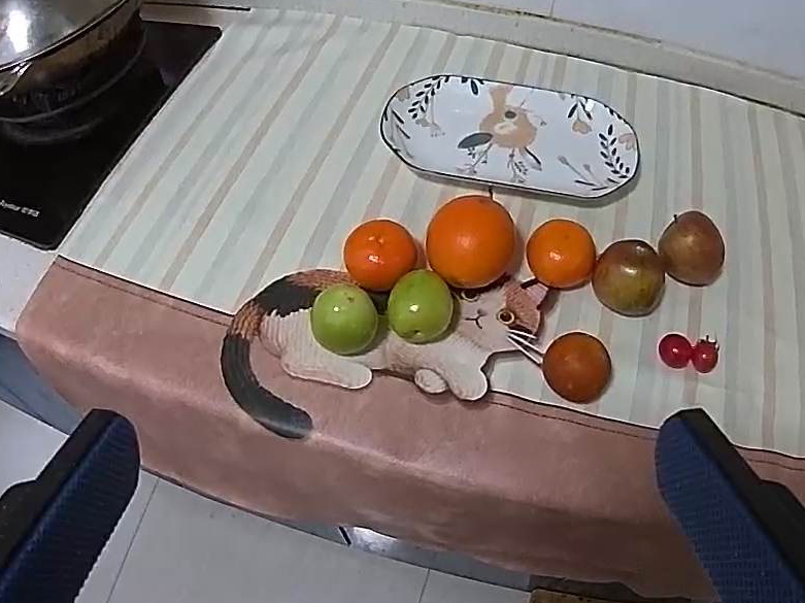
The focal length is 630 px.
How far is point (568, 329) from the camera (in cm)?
54.4
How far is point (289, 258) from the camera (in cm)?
60.2
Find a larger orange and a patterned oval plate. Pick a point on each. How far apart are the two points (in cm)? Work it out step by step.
Larger orange: pixel (467, 242), depth ≈ 53.3 cm
Patterned oval plate: pixel (455, 127), depth ≈ 69.6 cm
Offset across the image ≈ 12.5 cm
Depth offset = 69.6 - 53.3 = 16.3 cm
Total distance = √(offset across the image² + depth offset²) = √(12.5² + 16.3²) = 20.5 cm
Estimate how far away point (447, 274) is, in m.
0.540
